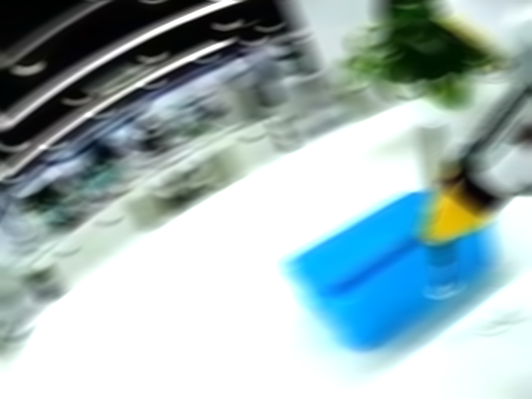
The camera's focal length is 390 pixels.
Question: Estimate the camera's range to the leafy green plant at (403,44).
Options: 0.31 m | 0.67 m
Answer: 0.67 m

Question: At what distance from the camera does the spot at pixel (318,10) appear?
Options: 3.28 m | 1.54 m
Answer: 3.28 m

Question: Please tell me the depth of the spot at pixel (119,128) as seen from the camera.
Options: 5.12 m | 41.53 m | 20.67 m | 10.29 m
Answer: 5.12 m

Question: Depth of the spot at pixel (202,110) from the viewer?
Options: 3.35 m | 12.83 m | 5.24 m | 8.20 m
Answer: 5.24 m

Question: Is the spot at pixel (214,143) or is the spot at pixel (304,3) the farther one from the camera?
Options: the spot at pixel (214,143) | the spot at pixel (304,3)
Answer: the spot at pixel (304,3)

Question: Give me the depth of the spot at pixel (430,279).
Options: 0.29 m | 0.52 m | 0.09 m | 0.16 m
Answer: 0.29 m

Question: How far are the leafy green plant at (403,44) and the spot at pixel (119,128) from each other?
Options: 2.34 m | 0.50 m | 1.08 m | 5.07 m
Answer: 5.07 m

